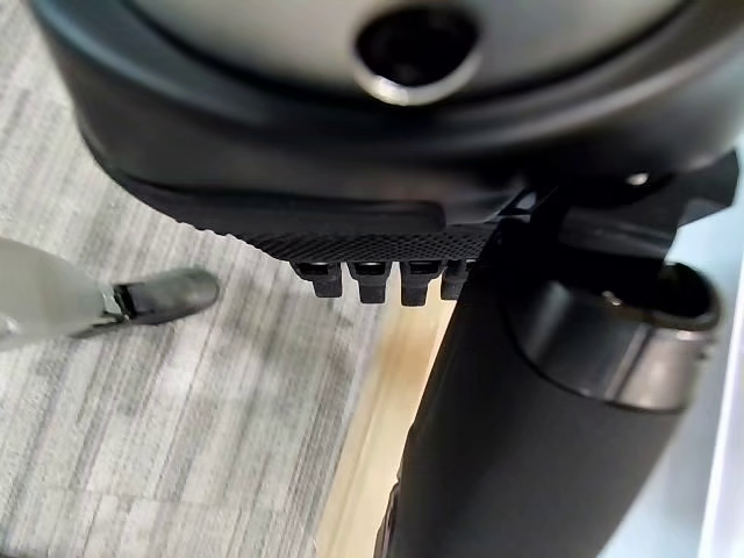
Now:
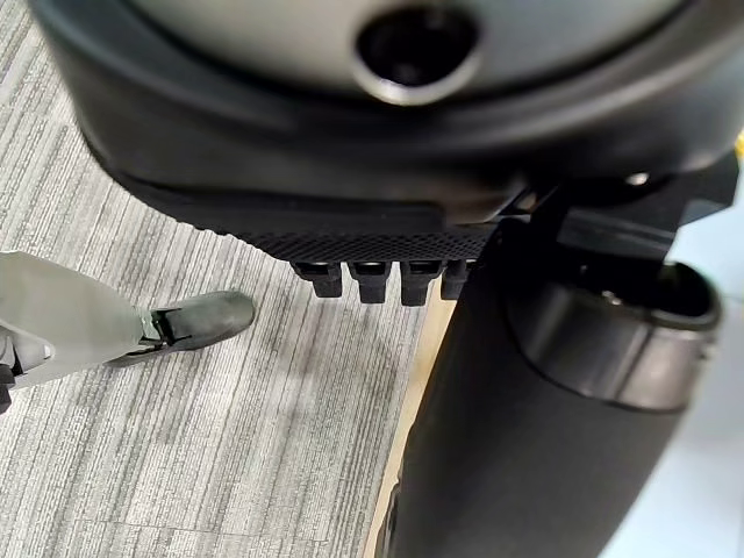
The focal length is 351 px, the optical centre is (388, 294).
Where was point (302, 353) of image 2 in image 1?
[266, 334]
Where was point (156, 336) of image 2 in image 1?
[117, 310]
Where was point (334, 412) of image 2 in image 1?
[296, 391]
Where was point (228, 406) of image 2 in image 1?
[190, 381]
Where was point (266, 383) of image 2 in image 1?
[229, 360]
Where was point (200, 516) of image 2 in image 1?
[160, 486]
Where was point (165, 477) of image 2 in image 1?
[126, 447]
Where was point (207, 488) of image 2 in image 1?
[168, 460]
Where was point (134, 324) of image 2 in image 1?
[95, 301]
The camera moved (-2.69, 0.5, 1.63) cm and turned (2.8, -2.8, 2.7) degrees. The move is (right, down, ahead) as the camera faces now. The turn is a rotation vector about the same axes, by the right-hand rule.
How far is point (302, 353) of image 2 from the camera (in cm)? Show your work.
Same point in image 1: (266, 334)
Lens distortion: small
Corrected for the turn = (266, 334) rotated by (-2.8, 2.8, -2.7) degrees = (287, 356)
Disparity in x = 287 − 302 = -15 px
Pixels from centre = 287 − 388 = -101 px
Depth = (focal length × move right − pixels from centre × move ahead) / disparity = (351 × (-2.69) − (-101) × 1.63) / (-15) = (-944.19 − (-164.63)) / (-15) = -779.56 / (-15) = 52.0 cm
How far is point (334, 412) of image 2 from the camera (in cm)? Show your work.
Same point in image 1: (296, 391)
Lens distortion: small
Corrected for the turn = (296, 391) rotated by (-2.8, 2.8, -2.7) degrees = (318, 412)
Disparity in x = 318 − 334 = -16 px
Pixels from centre = 318 − 388 = -70 px
Depth = (focal length × move right − pixels from centre × move ahead) / disparity = (351 × (-2.69) − (-70) × 1.63) / (-16) = (-944.19 − (-114.1)) / (-16) = -830.09 / (-16) = 51.9 cm
